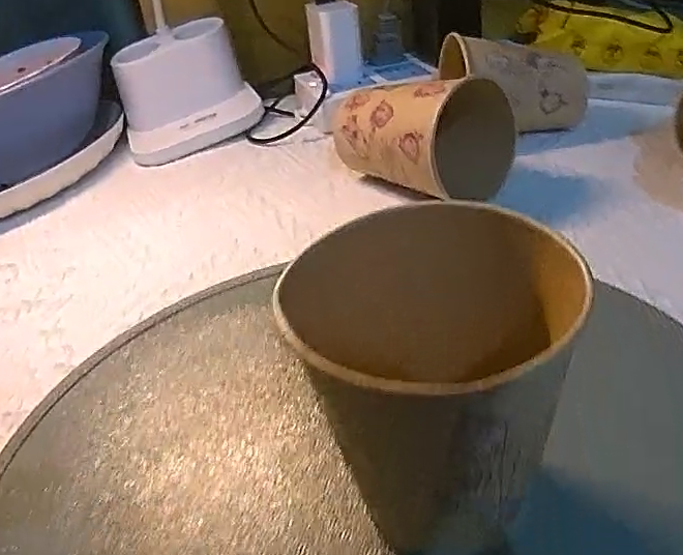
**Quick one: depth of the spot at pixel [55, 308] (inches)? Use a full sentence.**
The spot at pixel [55, 308] appears at a camera distance of 12.6 inches.

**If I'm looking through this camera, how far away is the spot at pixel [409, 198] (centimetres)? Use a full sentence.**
The spot at pixel [409, 198] has a depth from the camera of 35.6 centimetres.

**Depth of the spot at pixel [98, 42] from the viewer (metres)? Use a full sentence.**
The camera is separated from the spot at pixel [98, 42] by 0.427 metres.

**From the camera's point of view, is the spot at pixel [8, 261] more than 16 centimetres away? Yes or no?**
Yes.

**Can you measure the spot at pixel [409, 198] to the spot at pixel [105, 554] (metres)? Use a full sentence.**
The vector from the spot at pixel [409, 198] to the spot at pixel [105, 554] has a length of 0.244 metres.

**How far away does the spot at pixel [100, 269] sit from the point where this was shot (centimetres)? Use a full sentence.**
The camera sees the spot at pixel [100, 269] at a depth of 34.2 centimetres.

